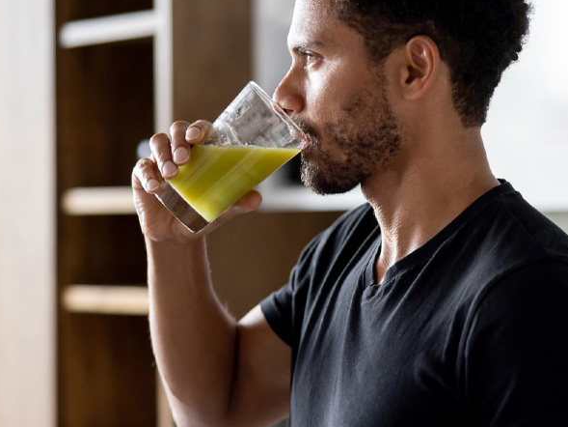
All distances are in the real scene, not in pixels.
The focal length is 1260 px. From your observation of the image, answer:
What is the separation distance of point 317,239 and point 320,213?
54.9 inches

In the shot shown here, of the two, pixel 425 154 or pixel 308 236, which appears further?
pixel 308 236

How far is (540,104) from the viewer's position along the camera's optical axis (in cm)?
224

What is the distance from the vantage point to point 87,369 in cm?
289

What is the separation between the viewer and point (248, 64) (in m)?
2.75

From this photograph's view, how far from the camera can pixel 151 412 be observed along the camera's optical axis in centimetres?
300

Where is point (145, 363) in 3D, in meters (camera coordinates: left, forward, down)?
(0.32, 2.97, 0.35)

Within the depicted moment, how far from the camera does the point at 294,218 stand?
2.85 m

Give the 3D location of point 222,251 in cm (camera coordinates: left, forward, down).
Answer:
(13, 271, 8)

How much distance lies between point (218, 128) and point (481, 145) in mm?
274

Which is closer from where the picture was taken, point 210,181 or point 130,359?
point 210,181

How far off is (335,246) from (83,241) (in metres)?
1.52

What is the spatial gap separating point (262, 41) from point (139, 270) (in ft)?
2.08

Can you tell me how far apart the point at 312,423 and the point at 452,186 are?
28 centimetres

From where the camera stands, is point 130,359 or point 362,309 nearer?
point 362,309

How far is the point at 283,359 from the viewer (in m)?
1.52

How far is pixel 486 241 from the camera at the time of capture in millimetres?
1177

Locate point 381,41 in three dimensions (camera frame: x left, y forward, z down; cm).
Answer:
(-10, 124, -17)

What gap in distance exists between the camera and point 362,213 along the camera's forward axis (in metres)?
1.48

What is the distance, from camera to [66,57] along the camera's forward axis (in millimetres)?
2866

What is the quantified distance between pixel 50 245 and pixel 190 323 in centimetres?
142
